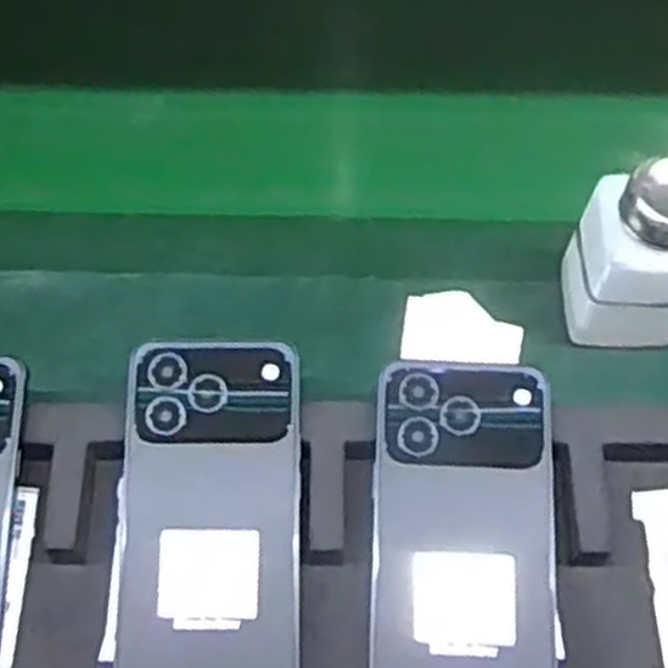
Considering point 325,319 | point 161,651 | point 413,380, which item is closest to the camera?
point 161,651

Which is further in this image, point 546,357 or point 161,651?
point 546,357

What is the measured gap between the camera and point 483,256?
0.49 meters

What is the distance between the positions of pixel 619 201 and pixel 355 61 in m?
0.51

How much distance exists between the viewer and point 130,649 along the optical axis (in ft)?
1.24

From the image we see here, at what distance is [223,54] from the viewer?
33.15 inches

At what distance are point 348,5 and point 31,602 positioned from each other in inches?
24.55

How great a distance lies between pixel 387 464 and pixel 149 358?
0.12 meters

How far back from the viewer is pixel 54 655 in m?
0.39

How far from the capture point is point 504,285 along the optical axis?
0.49 meters

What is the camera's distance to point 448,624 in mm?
384

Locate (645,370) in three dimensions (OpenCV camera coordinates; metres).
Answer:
(0.158, 0.019, 0.480)

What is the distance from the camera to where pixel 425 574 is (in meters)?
0.39

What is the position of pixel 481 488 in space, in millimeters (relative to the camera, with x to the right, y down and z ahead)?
(64, 67, 406)

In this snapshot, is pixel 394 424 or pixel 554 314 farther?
pixel 554 314

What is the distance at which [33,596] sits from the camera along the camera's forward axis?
40.2cm

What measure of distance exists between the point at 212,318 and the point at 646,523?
23.4 cm

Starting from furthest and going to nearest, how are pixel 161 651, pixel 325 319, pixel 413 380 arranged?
pixel 325 319
pixel 413 380
pixel 161 651

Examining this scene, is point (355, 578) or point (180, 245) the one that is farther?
point (180, 245)

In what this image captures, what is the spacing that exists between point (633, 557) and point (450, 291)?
157 millimetres

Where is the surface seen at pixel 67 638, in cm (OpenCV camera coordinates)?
(-11.3, 12.9, 39.3)

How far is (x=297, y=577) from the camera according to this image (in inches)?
15.41

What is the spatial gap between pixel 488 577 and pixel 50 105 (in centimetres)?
39.7
